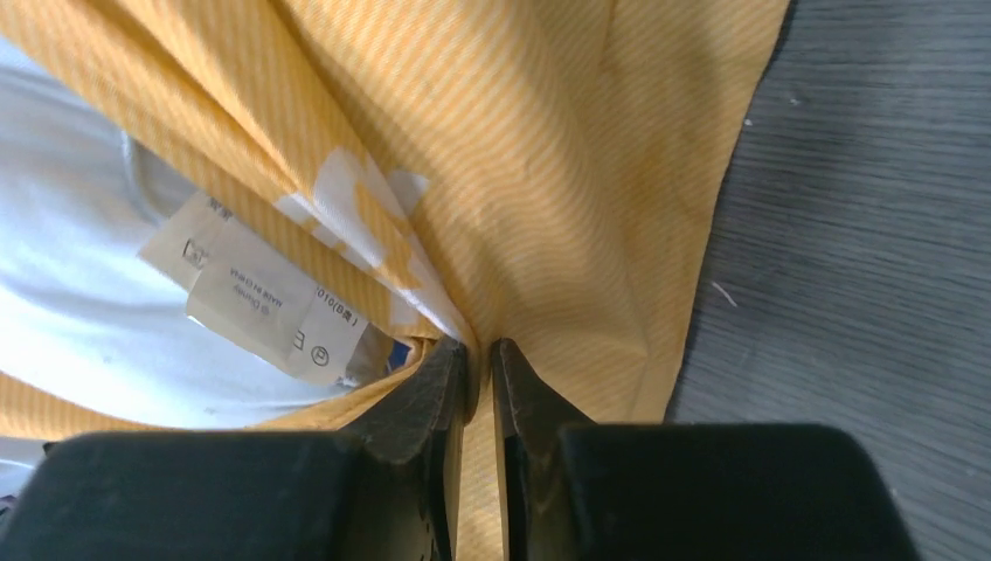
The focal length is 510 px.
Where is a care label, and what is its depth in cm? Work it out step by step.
Position in the image: (263, 298)
Edges: (237, 345), (297, 267)
Size in pixels = sqrt((297 - 237)^2 + (345 - 267)^2) = 98 px
Real size: about 2.6 cm
Distance = focal length * real size / size in pixels = 510 * 2.6 / 98 = 13.5 cm
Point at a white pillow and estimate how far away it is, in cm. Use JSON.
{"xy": [82, 269], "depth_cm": 15.1}
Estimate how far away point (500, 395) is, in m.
0.10
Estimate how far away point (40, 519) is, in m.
0.03
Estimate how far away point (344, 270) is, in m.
0.14
